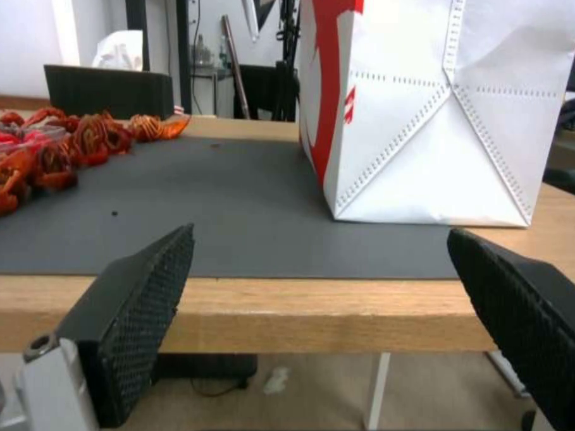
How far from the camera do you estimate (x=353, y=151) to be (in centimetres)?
26.9

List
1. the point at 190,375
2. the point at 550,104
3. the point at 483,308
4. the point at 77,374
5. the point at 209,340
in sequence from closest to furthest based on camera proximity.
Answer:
the point at 77,374
the point at 483,308
the point at 209,340
the point at 550,104
the point at 190,375

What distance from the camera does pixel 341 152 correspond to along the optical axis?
26.9 centimetres

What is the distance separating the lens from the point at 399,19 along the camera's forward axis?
0.247m

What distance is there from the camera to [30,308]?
17.9 cm

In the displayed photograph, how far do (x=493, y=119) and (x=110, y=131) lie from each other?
1.533 ft

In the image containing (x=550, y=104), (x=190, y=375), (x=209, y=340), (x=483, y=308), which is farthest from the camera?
(x=190, y=375)

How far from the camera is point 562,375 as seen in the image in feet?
0.230

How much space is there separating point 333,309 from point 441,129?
17.2 centimetres

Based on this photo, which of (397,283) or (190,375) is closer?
(397,283)

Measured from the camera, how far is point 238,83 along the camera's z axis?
2.546m

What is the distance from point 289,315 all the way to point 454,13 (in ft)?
0.755

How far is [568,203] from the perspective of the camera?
37.1 cm

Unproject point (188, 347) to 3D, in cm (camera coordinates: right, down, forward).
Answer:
(-6.0, 6.1, 18.8)

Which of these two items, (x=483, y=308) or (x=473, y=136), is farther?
(x=473, y=136)

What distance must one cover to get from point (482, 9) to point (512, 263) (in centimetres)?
23.4

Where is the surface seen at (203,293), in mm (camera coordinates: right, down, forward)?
(-54, 37, 196)

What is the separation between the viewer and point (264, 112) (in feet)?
8.948

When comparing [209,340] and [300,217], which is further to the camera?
[300,217]

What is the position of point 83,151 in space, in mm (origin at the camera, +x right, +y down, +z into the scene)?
(-263, -62, 400)

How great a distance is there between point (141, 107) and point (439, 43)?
2.076 feet

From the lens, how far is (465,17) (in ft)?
0.829

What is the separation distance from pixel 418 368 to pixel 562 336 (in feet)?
4.463
